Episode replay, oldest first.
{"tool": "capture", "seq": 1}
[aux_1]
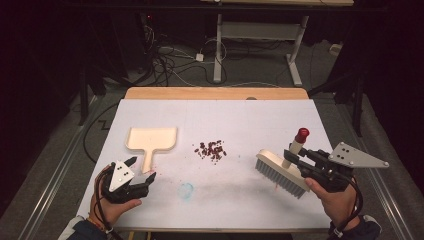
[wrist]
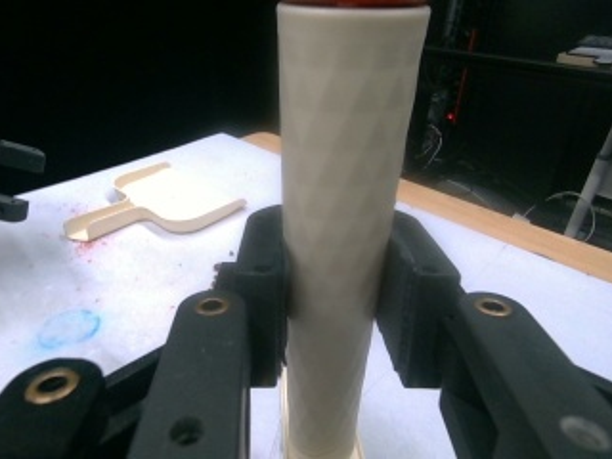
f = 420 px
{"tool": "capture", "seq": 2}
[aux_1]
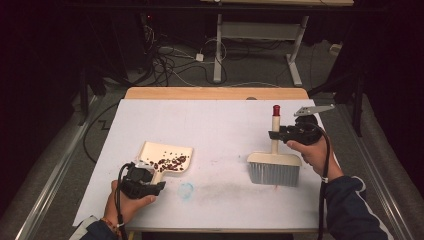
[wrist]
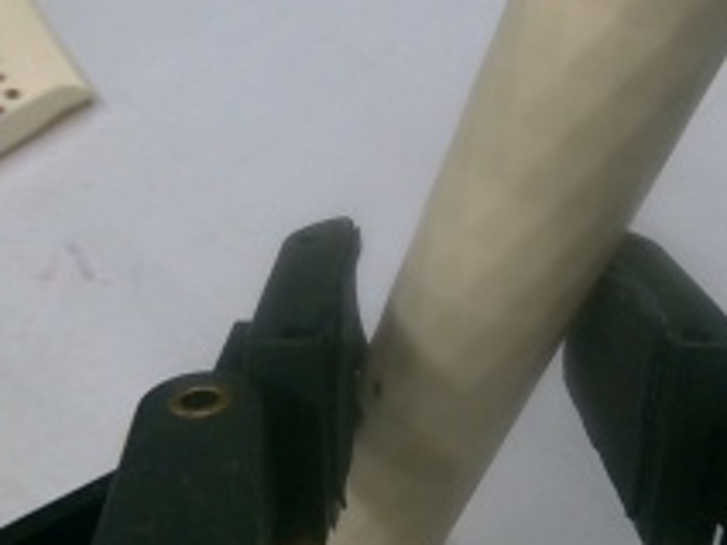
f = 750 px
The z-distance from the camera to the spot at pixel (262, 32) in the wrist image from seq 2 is 33.6 centimeters.
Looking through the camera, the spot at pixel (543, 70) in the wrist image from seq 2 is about 7.3 centimeters away.
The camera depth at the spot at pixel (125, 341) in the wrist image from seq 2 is 25.6 centimeters.
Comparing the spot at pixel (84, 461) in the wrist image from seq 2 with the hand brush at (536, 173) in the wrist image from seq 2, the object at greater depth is the spot at pixel (84, 461) in the wrist image from seq 2.
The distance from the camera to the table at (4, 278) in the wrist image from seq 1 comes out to 40.0 centimeters.
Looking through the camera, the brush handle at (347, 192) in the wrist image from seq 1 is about 7.6 centimeters away.
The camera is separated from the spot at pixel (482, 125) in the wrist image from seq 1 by 188.9 centimeters.
